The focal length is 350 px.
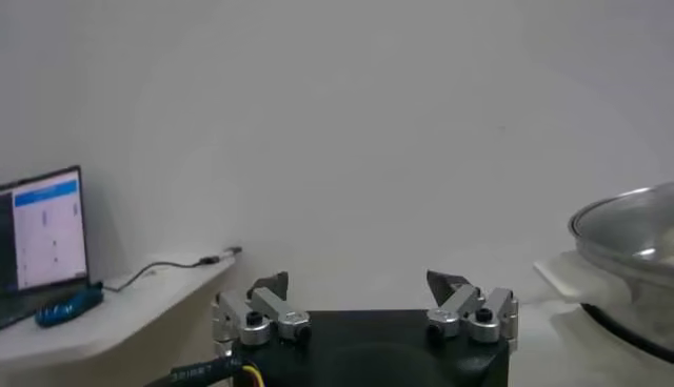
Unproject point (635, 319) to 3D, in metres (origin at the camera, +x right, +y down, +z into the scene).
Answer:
(0.226, 0.091, 0.261)

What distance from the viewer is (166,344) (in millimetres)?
767

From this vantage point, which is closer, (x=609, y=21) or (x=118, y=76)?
(x=609, y=21)

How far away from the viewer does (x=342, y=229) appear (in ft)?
2.230

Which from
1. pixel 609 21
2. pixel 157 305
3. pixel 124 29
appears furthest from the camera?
pixel 124 29

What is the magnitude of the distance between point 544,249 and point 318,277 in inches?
16.84

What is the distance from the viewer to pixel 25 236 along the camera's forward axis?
71.8 centimetres

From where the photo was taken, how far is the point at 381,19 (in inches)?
24.15

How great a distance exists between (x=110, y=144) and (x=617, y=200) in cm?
87.8

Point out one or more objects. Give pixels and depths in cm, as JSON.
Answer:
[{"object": "laptop", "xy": [42, 227], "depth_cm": 71.2}, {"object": "lidded steamer", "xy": [631, 227], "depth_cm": 37.8}]

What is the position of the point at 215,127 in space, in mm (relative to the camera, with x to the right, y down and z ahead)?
(-242, -142, 689)

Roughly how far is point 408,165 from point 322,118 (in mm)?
183

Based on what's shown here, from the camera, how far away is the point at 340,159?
0.662m

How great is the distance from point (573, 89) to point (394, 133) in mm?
309

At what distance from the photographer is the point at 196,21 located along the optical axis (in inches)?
26.07

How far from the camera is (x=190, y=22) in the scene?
66.5 centimetres

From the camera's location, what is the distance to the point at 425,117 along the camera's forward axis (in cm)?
62.8

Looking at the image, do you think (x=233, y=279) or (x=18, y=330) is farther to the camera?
(x=233, y=279)
